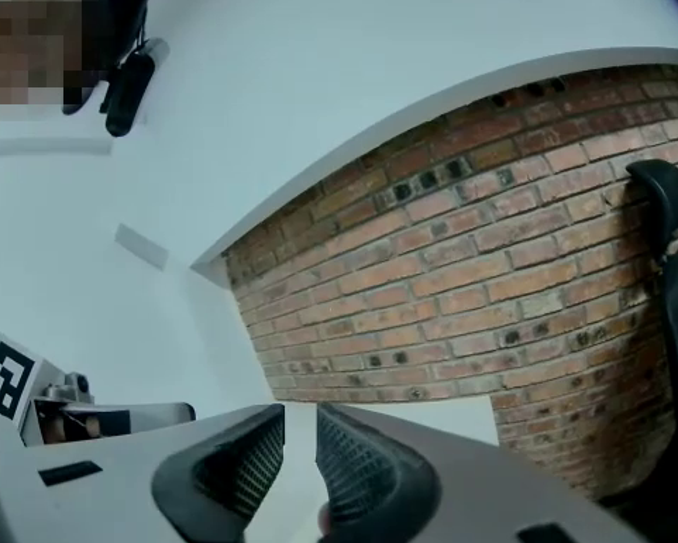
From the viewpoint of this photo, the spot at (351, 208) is 24.2 inches away.
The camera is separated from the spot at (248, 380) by 30.9 inches.
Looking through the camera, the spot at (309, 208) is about 26.4 inches away.
